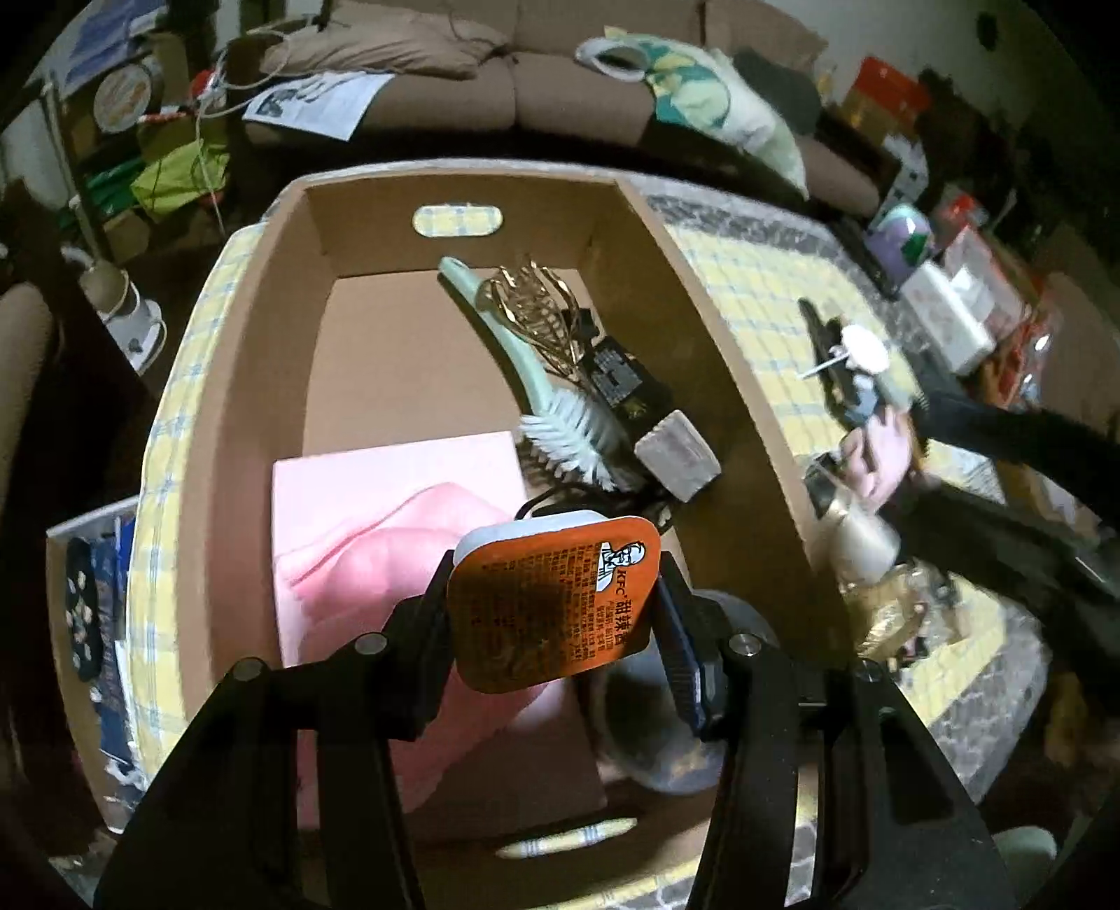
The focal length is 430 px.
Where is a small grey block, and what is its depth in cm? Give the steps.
Location: (677, 456)
Opposite edges: (656, 478), (702, 437)
Size in pixels = sqrt((702 - 656)**2 + (478 - 437)**2) = 62 px
True size ~ 2.8 cm
Distance = focal length * true size / size in pixels = 430 * 2.8 / 62 = 19.4 cm
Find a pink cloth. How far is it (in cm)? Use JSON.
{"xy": [365, 560], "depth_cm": 13.3}
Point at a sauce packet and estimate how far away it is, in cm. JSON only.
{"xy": [552, 601], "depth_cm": 9.1}
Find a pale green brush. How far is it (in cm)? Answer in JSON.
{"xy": [552, 414], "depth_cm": 21.7}
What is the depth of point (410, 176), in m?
0.22
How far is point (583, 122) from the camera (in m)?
0.73
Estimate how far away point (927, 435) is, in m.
0.32
